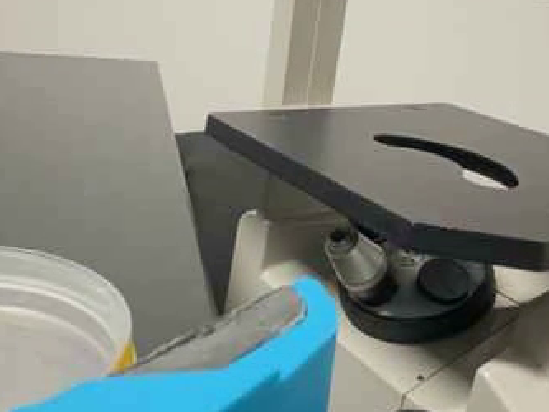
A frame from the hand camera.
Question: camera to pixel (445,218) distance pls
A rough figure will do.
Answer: The camera is 0.27 m from pixel (445,218).

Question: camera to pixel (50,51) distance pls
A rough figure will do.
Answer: The camera is 0.98 m from pixel (50,51).

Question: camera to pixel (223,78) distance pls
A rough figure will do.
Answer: The camera is 1.02 m from pixel (223,78).

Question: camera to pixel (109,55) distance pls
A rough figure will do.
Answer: The camera is 0.99 m from pixel (109,55).

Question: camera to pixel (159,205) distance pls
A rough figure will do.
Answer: The camera is 0.32 m from pixel (159,205).

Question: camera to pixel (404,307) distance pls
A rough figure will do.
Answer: The camera is 0.34 m from pixel (404,307).

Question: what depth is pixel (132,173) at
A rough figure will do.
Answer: That's 0.35 m.

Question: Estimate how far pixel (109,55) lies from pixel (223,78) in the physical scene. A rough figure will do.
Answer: About 0.16 m apart.

